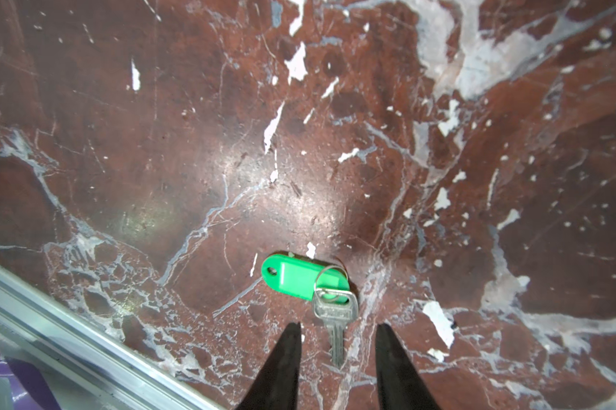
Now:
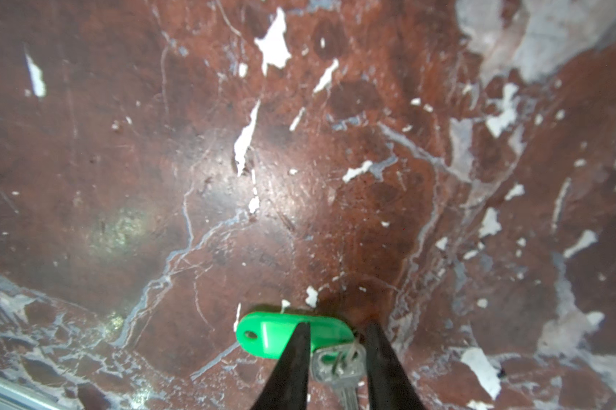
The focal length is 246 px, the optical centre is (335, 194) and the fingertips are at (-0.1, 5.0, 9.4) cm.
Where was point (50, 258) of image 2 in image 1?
[121, 208]
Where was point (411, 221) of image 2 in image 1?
[385, 194]
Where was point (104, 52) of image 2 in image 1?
[184, 63]
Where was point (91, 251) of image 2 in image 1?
[152, 204]
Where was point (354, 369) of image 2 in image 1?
[345, 312]
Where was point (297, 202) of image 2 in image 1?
[305, 176]
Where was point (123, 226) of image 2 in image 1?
[178, 186]
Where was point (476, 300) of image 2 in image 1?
[433, 260]
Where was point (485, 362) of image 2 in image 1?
[441, 314]
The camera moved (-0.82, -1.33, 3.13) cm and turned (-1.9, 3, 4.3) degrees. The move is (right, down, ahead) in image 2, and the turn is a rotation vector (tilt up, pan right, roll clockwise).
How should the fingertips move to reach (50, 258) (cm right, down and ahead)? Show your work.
Same point in image 1: (121, 208)
Lens distortion: small
Corrected for the turn = (121, 208) rotated by (1.9, -3, -4.3) degrees = (99, 218)
Disparity in x = 99 - 50 = 49 px
Pixels from centre = 99 - 335 = -236 px
Depth = (focal length · move right - pixels from centre · move ahead) / disparity = (246 · (-0.82) - (-236) · 3.13) / 49 = (-201.72 - (-738.68)) / 49 = 536.96 / 49 = 11.0 cm
Right of the camera ≈ -12.8 cm
Down from the camera ≈ 2.7 cm
Offset = (right, down, depth) - fingertips = (-12.8, 2.7, 11.0) - (-0.1, 5.0, 9.4) = (-12.7, -2.3, 1.6) cm
Would closing now pinch that exact spot? no
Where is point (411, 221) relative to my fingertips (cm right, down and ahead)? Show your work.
Same point in image 1: (385, 194)
Lens distortion: small
Corrected for the turn = (385, 194) rotated by (1.9, -3, -4.3) degrees = (371, 183)
Disparity in x = 371 - 411 = -40 px
Pixels from centre = 371 - 335 = 36 px
Depth = (focal length · move right - pixels from centre · move ahead) / disparity = (246 · (-0.82) - 36 · 3.13) / (-40) = (-201.72 - 112.68) / (-40) = -314.4 / (-40) = 7.9 cm
Right of the camera = (x - centre x) · depth / focal length = (411 - 335) · 7.9 / 246 = 2.4 cm
Down from the camera = (y - centre y) · depth / focal length = (221 - 194) · 7.9 / 246 = 0.9 cm
Offset = (right, down, depth) - fingertips = (2.4, 0.9, 7.9) - (-0.1, 5.0, 9.4) = (2.5, -4.1, -1.5) cm
Would closing now pinch that exact spot? no
